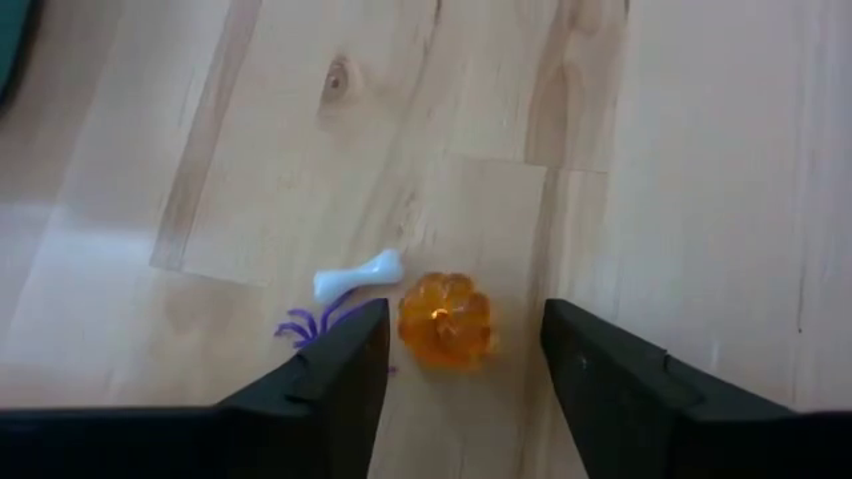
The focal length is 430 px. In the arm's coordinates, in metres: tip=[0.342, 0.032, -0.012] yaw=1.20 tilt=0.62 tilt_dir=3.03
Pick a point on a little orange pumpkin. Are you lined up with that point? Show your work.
Little orange pumpkin: at (445, 310)
Where the gripper would land, going straight down: (469, 318)
Error right in the image ≈ -0.004 m
Error up in the image ≈ 0.000 m
Image right, in the arm's axes = (cos(yaw), sin(yaw)) = (cos(1.20), sin(1.20)) = (0.362, 0.932)
Image up, in the arm's axes = (-sin(yaw), cos(yaw)) = (-0.932, 0.362)
Move = error right × image right + error up × image up = -0.004 × (0.362, 0.932) + 0.000 × (-0.932, 0.362) = (-0.001, -0.004) m
Target = tip + move = (0.342, 0.032) + (-0.001, -0.004) = (0.341, 0.028) m
Length of the move = √((-0.001)² + (-0.004)²) = 0.004 m
Lined up (within 0.02 m)? 0.004 < 0.02, so yes
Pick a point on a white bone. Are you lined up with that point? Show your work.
White bone: at (380, 272)
Where the gripper would land, going straight down: (469, 318)
Error right in the image ≈ -0.023 m
Error up in the image ≈ 0.012 m
Image right, in the arm's axes = (cos(yaw), sin(yaw)) = (cos(1.20), sin(1.20)) = (0.362, 0.932)
Image up, in the arm's axes = (-sin(yaw), cos(yaw)) = (-0.932, 0.362)
Move = error right × image right + error up × image up = -0.023 × (0.362, 0.932) + 0.012 × (-0.932, 0.362) = (-0.020, -0.017) m
Target = tip + move = (0.342, 0.032) + (-0.020, -0.017) = (0.322, 0.015) m
Length of the move = √((-0.020)² + (-0.017)²) = 0.026 m
Lined up (within 0.02 m)? 0.026 ≥ 0.02, so no
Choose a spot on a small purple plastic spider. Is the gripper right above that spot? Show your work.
Small purple plastic spider: at (290, 326)
Where the gripper would land, going straight down: (469, 318)
Error right in the image ≈ -0.049 m
Error up in the image ≈ -0.002 m
Image right, in the arm's axes = (cos(yaw), sin(yaw)) = (cos(1.20), sin(1.20)) = (0.362, 0.932)
Image up, in the arm's axes = (-sin(yaw), cos(yaw)) = (-0.932, 0.362)
Move = error right × image right + error up × image up = -0.049 × (0.362, 0.932) + (-0.002) × (-0.932, 0.362) = (-0.016, -0.046) m
Target = tip + move = (0.342, 0.032) + (-0.016, -0.046) = (0.326, -0.014) m
Length of the move = √((-0.016)² + (-0.046)²) = 0.049 m
Lined up (within 0.02 m)? 0.049 ≥ 0.02, so no
